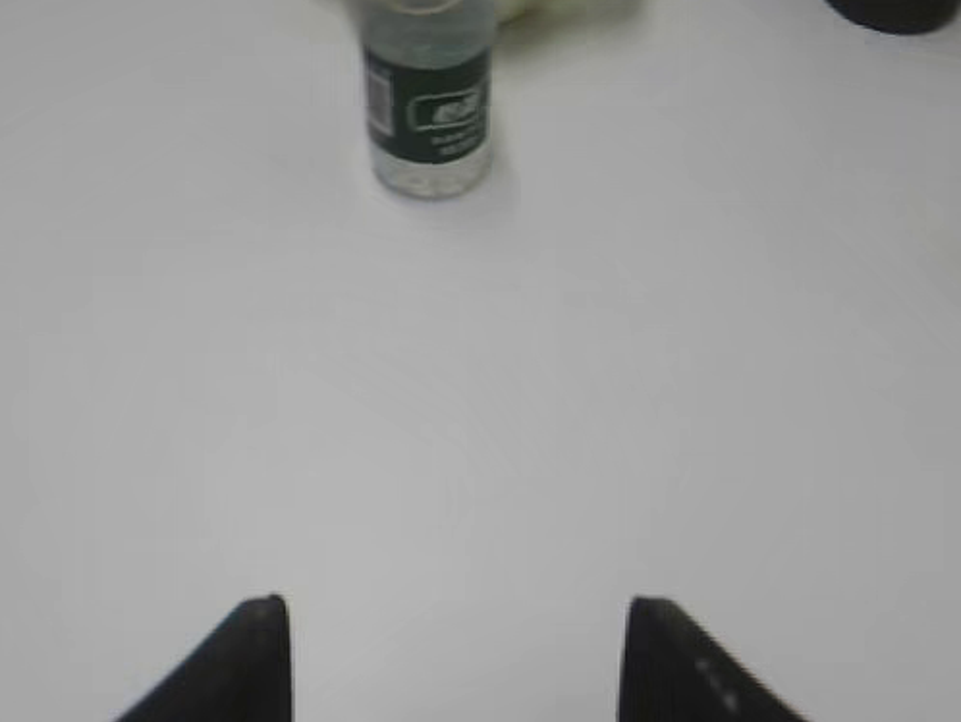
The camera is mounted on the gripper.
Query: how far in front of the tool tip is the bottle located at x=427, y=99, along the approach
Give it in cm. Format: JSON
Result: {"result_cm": 32.6}
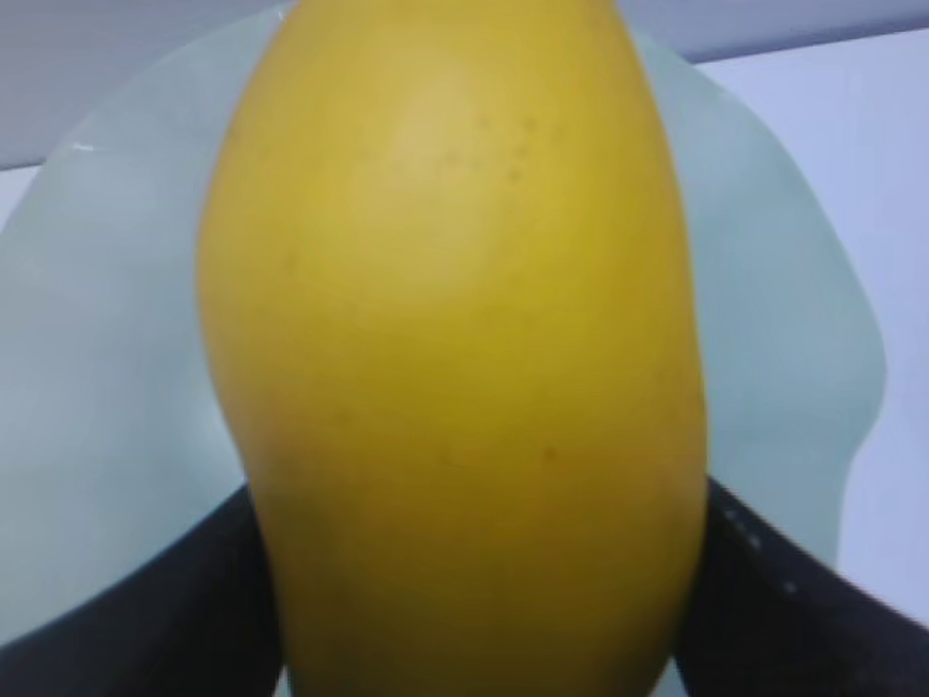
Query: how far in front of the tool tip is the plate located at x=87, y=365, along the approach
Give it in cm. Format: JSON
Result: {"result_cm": 6.6}
